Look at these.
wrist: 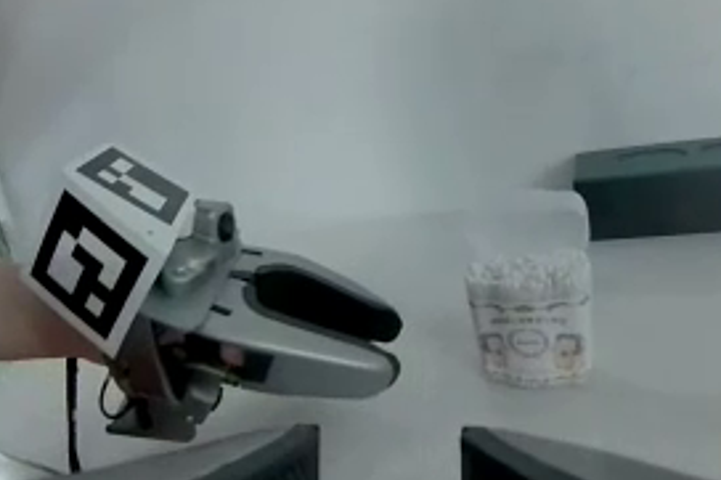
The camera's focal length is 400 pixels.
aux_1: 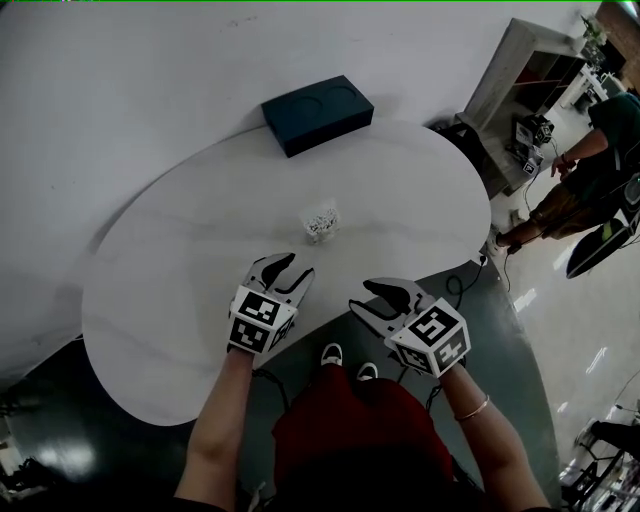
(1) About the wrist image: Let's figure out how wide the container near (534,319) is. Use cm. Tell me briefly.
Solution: Roughly 6.9 cm.
